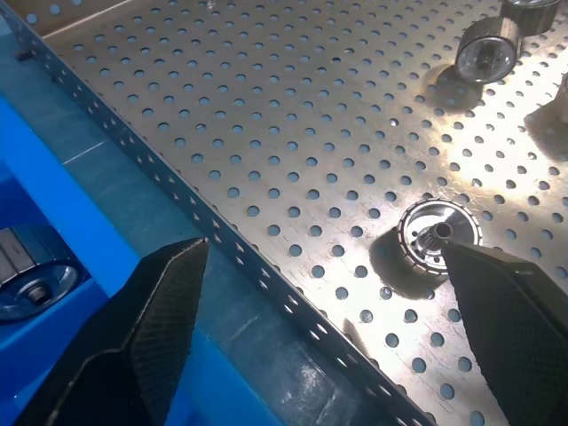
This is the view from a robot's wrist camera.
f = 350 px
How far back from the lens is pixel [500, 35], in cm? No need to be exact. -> 21 centimeters.
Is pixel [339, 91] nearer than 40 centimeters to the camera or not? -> Yep.
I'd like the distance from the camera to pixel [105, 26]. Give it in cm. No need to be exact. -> 23 centimeters.
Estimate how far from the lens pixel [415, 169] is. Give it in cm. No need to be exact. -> 20 centimeters.
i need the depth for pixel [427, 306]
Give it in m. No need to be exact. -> 0.16 meters.
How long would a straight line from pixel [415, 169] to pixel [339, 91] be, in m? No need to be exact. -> 0.07 meters.
